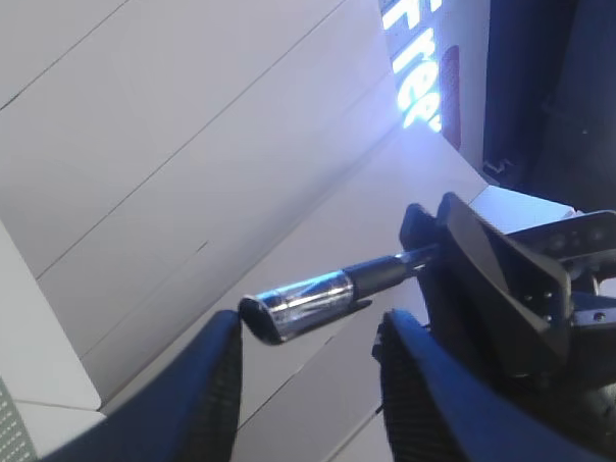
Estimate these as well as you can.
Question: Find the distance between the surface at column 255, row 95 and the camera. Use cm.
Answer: 131.8 centimetres

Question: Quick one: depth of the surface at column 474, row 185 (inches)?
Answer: 65.6 inches

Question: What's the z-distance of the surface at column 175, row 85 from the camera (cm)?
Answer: 115.9 centimetres

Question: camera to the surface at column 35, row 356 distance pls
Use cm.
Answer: 75.3 centimetres

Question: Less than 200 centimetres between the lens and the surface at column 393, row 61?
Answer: Yes

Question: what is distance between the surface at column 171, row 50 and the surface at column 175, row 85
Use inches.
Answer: 3.6 inches

